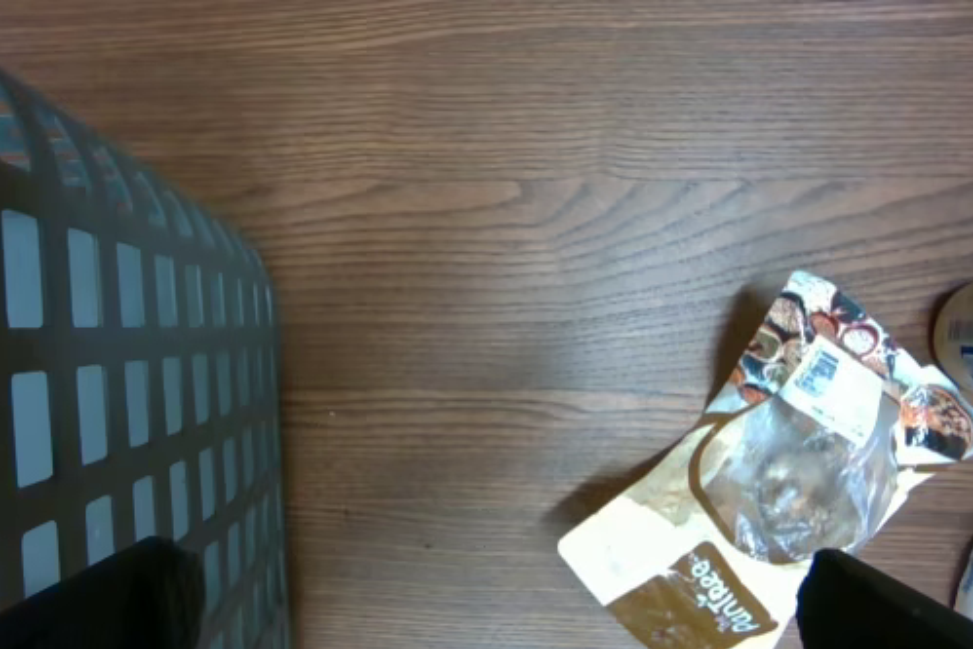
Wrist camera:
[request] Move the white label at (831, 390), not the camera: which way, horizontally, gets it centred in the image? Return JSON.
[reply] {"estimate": "left"}
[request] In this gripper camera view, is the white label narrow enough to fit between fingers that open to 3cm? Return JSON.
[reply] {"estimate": false}
